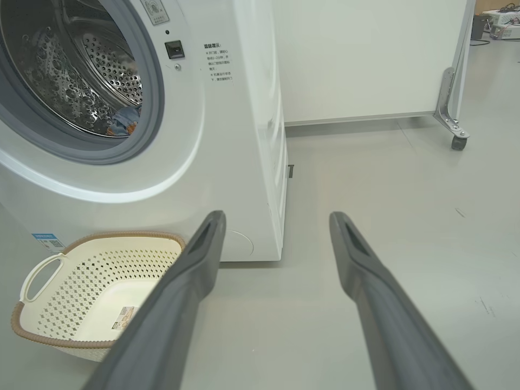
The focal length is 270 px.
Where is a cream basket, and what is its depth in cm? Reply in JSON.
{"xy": [116, 263], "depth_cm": 58.4}
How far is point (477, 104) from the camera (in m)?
1.083
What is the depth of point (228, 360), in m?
0.463
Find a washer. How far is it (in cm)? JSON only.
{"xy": [118, 92], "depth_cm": 70.2}
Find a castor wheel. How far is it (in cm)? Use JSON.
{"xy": [458, 145], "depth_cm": 86.3}
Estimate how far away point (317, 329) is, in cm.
48.7
